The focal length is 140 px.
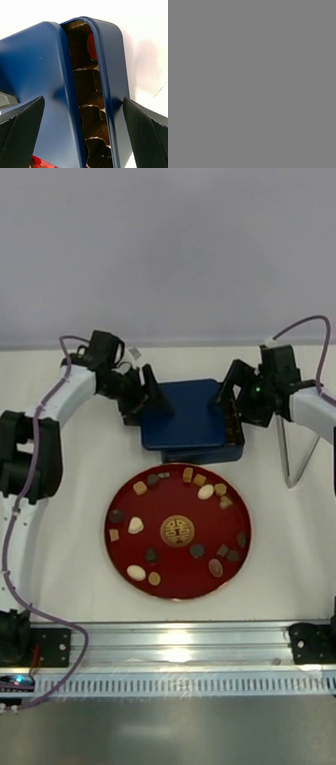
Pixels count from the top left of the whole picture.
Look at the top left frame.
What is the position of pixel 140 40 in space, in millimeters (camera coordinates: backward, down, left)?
(-149, -48, -62)

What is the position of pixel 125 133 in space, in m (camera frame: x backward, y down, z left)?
(-0.154, 0.055, -0.047)

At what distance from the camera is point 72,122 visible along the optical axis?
145 millimetres

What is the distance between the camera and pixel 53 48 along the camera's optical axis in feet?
0.44

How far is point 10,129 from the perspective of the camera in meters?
0.08

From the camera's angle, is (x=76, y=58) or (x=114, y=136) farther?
(x=76, y=58)

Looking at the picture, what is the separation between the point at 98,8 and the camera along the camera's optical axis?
16.8cm

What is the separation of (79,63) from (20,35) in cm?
7.9

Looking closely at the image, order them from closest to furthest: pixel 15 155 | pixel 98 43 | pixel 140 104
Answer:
pixel 15 155, pixel 98 43, pixel 140 104

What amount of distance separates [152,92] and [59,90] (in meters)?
0.10

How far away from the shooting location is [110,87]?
129mm

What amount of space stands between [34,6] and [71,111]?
197 millimetres

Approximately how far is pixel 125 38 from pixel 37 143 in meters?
0.18

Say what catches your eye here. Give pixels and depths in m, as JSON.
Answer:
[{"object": "square dark-blue metal tin", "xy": [113, 70], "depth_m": 0.135}]

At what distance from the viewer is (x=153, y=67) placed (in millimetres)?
148

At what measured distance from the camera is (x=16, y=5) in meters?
0.26

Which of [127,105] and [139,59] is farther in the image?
[139,59]

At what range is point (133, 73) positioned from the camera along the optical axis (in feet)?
0.53
